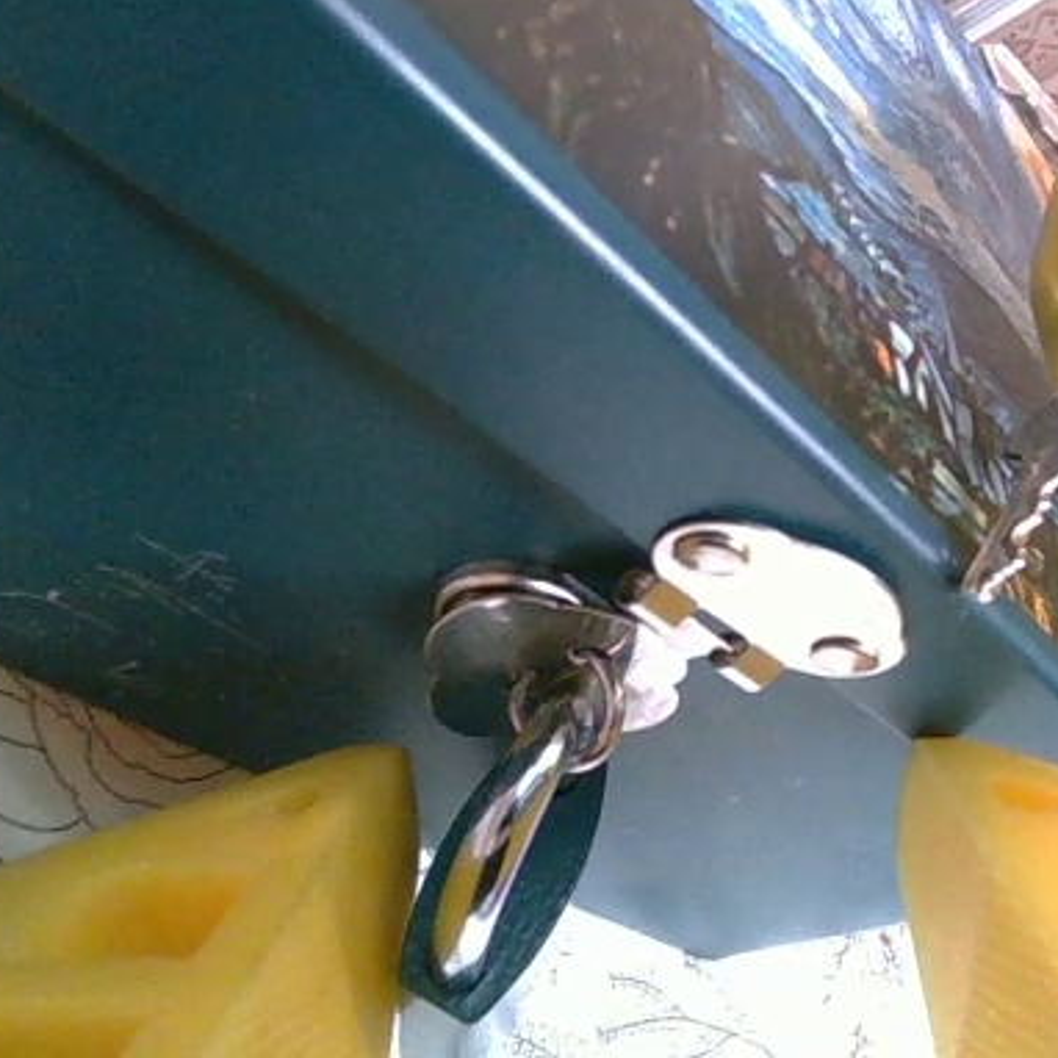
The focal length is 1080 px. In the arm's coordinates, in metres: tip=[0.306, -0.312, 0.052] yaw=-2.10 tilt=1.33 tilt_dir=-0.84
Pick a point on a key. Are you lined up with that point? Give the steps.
Key: pixel (1028, 491)
Going straight down, the gripper lands at: (653, 789)
Gap right in the image ≈ -0.005 m (as if seen from straight overhead; perspective puts the point's pixel right of the landing spot)
Gap up in the image ≈ 0.010 m
Image right, in the arm's axes = (cos(yaw), sin(yaw)) = (cos(-2.10), sin(-2.10)) = (-0.505, -0.863)
Image up, in the arm's axes = (-sin(yaw), cos(yaw)) = (0.863, -0.505)
Move = gap right × image right + gap up × image up = -0.005 × (-0.505, -0.863) + 0.010 × (0.863, -0.505) = (0.011, -0.001) m
Goal = tip + move = (0.306, -0.312) + (0.011, -0.001) = (0.317, -0.313) m
Distance to move = √(0.011² + (-0.001)²) = 0.011 m
Lined up (within 0.02 m)? 0.011 < 0.02, so yes
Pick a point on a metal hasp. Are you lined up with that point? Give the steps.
Metal hasp: pixel (776, 599)
Going straight down, the gripper lands at: (653, 789)
Gap right in the image ≈ -0.018 m (as if seen from straight overhead; perspective puts the point's pixel right of the landing spot)
Gap up in the image ≈ 0.001 m
Image right, in the arm's axes = (cos(yaw), sin(yaw)) = (cos(-2.10), sin(-2.10)) = (-0.505, -0.863)
Image up, in the arm's axes = (-sin(yaw), cos(yaw)) = (0.863, -0.505)
Move = gap right × image right + gap up × image up = -0.018 × (-0.505, -0.863) + 0.001 × (0.863, -0.505) = (0.010, 0.015) m
Goal = tip + move = (0.306, -0.312) + (0.010, 0.015) = (0.316, -0.297) m
Distance to move = √(0.010² + 0.015²) = 0.018 m
Lined up (within 0.02 m)? 0.018 < 0.02, so yes
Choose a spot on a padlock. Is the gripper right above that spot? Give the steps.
Padlock: pixel (483, 876)
Going straight down, the gripper lands at: (653, 789)
Gap right in the image ≈ -0.016 m
Gap up in the image ≈ -0.010 m
Image right, in the arm's axes = (cos(yaw), sin(yaw)) = (cos(-2.10), sin(-2.10)) = (-0.505, -0.863)
Image up, in the arm's axes = (-sin(yaw), cos(yaw)) = (0.863, -0.505)
Move = gap right × image right + gap up × image up = -0.016 × (-0.505, -0.863) + (-0.010) × (0.863, -0.505) = (-0.001, 0.019) m
Goal = tip + move = (0.306, -0.312) + (-0.001, 0.019) = (0.305, -0.293) m
Distance to move = √((-0.001)² + 0.019²) = 0.019 m
Lined up (within 0.02 m)? 0.019 < 0.02, so yes
